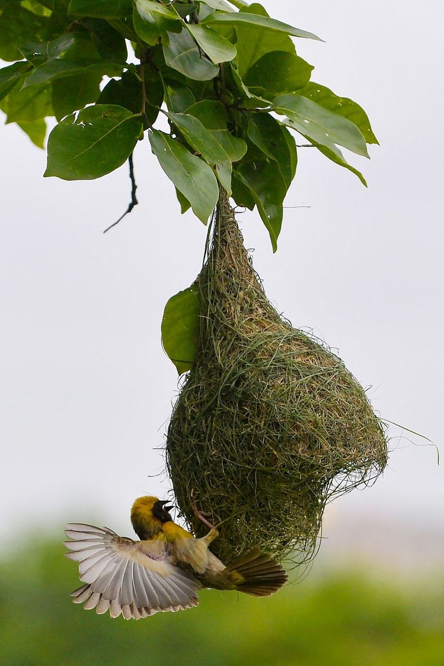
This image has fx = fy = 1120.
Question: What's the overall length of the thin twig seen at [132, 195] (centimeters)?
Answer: 7.5

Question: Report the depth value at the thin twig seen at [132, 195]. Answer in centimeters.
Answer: 99.1

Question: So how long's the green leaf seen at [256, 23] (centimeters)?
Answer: 9.6

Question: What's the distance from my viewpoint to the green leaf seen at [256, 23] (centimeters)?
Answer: 89.0

